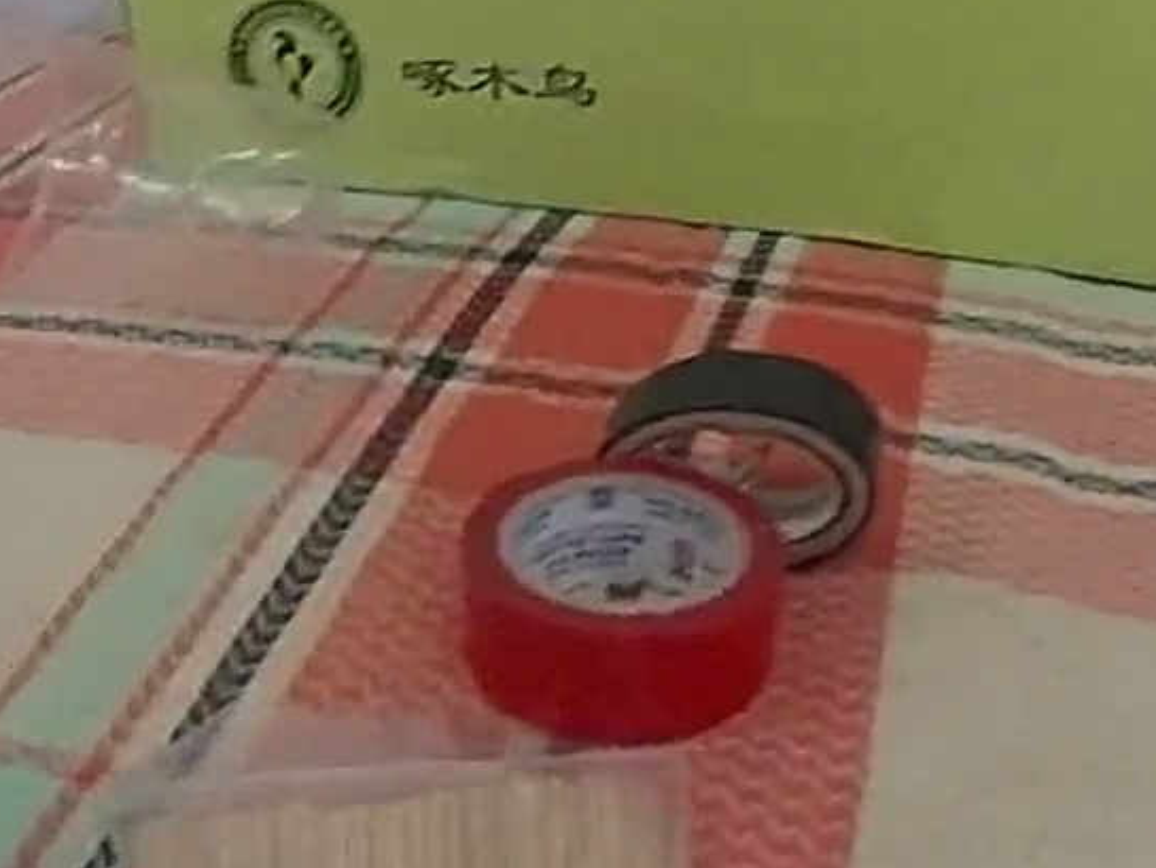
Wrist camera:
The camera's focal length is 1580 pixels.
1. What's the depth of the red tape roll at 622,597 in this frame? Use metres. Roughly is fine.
0.21 m
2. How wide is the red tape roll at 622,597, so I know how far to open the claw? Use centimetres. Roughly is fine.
4 cm
